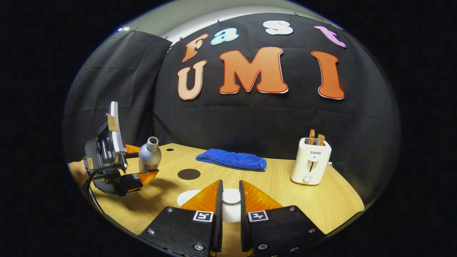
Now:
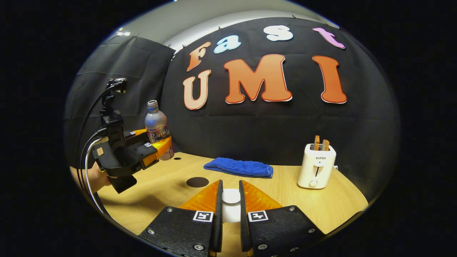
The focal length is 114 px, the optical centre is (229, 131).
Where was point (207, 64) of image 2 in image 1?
[203, 55]
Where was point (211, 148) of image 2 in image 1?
[204, 138]
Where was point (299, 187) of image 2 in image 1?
[292, 182]
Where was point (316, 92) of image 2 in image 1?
[313, 86]
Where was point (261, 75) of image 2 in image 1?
[258, 66]
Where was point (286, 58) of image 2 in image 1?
[284, 51]
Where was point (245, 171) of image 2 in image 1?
[237, 163]
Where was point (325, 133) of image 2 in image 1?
[321, 128]
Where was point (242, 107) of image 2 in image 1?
[236, 98]
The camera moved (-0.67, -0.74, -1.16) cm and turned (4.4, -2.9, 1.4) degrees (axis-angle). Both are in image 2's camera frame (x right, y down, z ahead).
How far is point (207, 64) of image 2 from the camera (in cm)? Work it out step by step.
In image 1: (203, 55)
Lens distortion: too large to triangulate
Estimated depth ≈ 68.4 cm
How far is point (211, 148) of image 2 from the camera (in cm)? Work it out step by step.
In image 1: (204, 138)
Lens distortion: small
Corrected for the turn = (204, 138) rotated by (-4.4, 2.9, -1.4) degrees = (210, 147)
Parallax in x = 210 - 211 = -1 px, too small to triangulate
Estimated depth ≈ 70.1 cm
